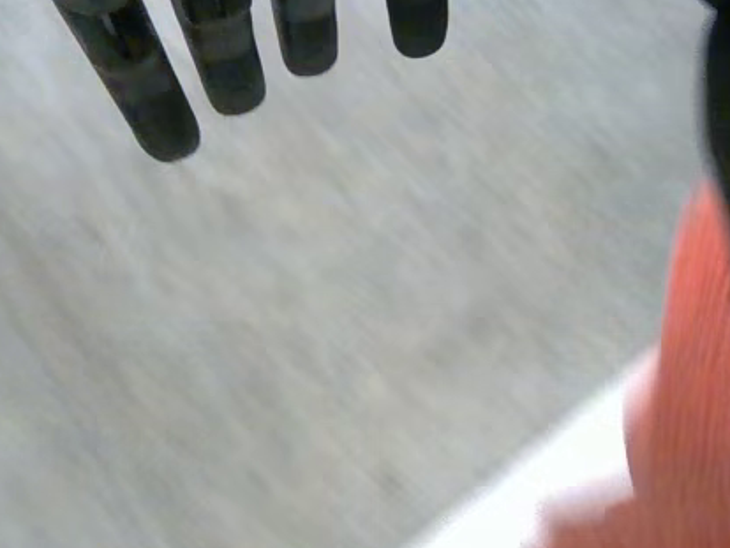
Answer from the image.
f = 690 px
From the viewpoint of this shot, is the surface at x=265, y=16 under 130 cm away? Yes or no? yes
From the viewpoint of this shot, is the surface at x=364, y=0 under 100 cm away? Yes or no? yes
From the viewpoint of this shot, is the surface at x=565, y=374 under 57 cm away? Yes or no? no
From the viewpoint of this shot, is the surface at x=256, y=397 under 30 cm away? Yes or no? no
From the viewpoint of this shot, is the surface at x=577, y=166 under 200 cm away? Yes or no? yes
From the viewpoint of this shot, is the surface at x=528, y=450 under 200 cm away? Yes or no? yes
